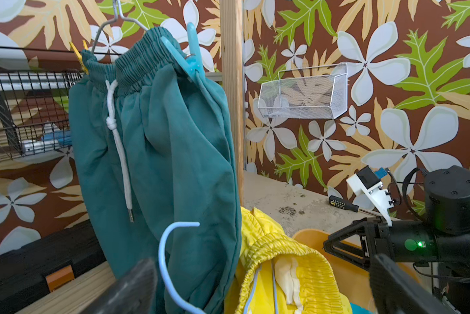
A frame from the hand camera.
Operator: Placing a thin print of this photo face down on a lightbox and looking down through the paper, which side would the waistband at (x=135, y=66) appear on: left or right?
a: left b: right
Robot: b
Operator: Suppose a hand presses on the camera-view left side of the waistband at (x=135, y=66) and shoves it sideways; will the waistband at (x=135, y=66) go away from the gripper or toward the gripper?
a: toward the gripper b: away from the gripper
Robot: a
